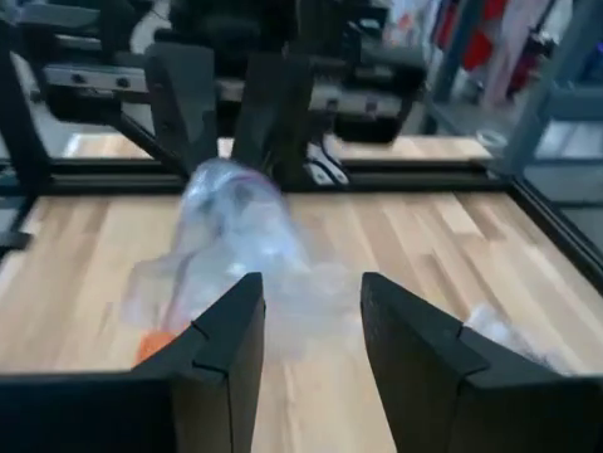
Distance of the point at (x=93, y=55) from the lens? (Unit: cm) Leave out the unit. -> 18.2
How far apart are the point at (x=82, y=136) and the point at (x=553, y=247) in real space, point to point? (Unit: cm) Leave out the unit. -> 76.4
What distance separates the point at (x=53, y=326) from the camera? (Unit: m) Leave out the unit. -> 0.398
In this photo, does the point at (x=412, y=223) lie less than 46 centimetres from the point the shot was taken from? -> no
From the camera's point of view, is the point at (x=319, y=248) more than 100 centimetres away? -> no
